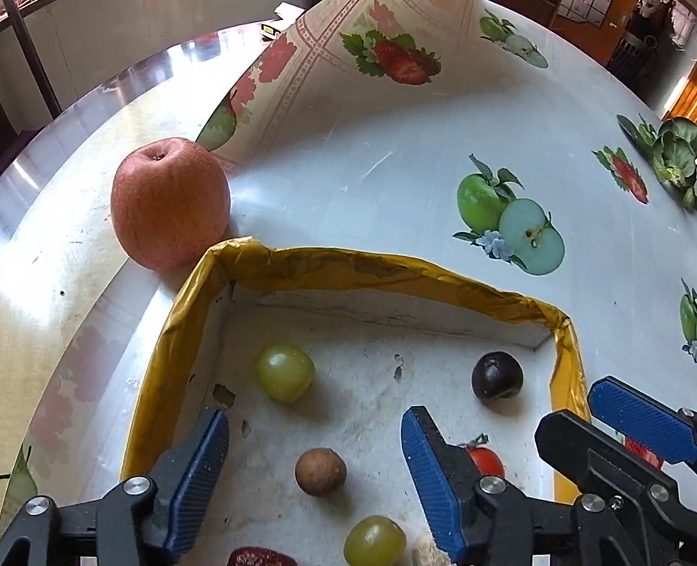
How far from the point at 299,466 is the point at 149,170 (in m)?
0.153

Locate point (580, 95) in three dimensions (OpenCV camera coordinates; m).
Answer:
(0.274, -0.224, 0.318)

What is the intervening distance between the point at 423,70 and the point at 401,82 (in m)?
0.031

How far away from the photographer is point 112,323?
6.69 inches

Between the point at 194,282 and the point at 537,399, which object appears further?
the point at 537,399

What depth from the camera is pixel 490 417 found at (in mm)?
171

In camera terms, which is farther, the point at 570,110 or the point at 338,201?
the point at 570,110

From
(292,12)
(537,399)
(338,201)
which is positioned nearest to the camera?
(537,399)

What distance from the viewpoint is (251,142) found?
240 mm

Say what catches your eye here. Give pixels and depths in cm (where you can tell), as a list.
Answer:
- large apple [171, 202]: 15.8 cm
- green grape [375, 543]: 11.7 cm
- brown round fruit [321, 471]: 12.9 cm
- shallow tray [379, 267]: 16.3 cm
- round bench [9, 211]

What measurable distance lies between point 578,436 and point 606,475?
17 millimetres

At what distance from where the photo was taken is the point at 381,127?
258 millimetres

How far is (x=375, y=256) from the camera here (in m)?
0.160

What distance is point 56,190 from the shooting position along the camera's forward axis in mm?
258

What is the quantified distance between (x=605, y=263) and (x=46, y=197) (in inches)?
19.61

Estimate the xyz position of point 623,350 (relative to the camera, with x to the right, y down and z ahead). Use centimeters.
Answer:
(20.9, 4.3, 21.2)

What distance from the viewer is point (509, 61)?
1.008ft

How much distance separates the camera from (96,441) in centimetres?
13.7
